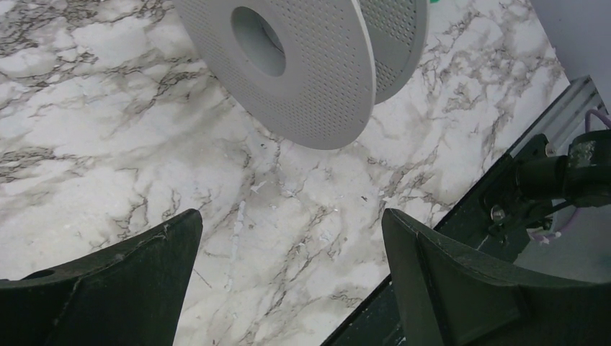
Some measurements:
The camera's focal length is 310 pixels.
Q: The spot at (423, 144) nearer to the lens than the spot at (492, 328)? Yes or no?
A: No.
Q: Measure the spot at (179, 328) to the spot at (524, 89), straight line. Give it in meters.
A: 0.618 m.
Q: What distance is the spot at (179, 328) from the camera at? Give it in meters.
A: 0.276 m.
Q: Camera distance of the spot at (524, 89)? Give it in meters.
A: 0.530 m.
Q: Find out if the spot at (196, 16) is farther than 0.6 m from the camera
Yes or no?
A: No.
Q: Please tell me the depth of the spot at (106, 62) as seen from the camera. Give it in meters.
A: 0.275 m.
